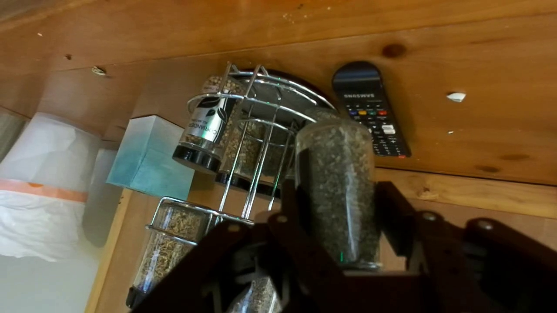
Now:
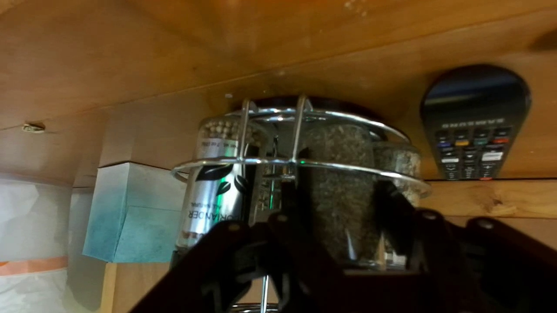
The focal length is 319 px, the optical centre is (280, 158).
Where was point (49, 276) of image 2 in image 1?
[71, 205]
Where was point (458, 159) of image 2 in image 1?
[370, 130]
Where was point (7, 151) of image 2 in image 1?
[68, 90]
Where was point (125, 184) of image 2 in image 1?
[149, 131]
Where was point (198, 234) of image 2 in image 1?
[194, 137]
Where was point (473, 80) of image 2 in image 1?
[358, 70]
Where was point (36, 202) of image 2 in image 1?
[73, 142]
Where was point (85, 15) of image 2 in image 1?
[159, 2]
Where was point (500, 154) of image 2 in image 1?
[391, 127]
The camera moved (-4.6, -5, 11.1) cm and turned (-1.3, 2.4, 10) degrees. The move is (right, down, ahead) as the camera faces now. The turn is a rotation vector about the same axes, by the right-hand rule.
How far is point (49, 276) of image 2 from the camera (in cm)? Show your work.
Same point in image 1: (71, 205)
Lens distortion: small
Without the rotation = (71, 205) rotated by (1.3, -2.4, -10) degrees = (64, 236)
Shift in y = 236 - 276 = -40 px
Pixels from centre = 236 - 158 = 78 px
Depth = (focal length * move down - pixels from centre * move ahead) / shift = (319 * (-5) - 78 * 11.1) / (-40) = (-1595 - 865.8) / (-40) = -2460.8 / (-40) = 61.5 cm
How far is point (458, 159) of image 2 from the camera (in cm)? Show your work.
Same point in image 1: (370, 130)
Lens distortion: small
Without the rotation = (370, 130) rotated by (1.3, -2.4, -10) degrees = (349, 109)
Shift in x = 349 - 458 = -109 px
Pixels from centre = 349 - 280 = 69 px
Depth = (focal length * move right - pixels from centre * move ahead) / shift = (319 * (-4.6) - 69 * 11.1) / (-109) = (-1467.4 - 765.9) / (-109) = -2233.3 / (-109) = 20.5 cm
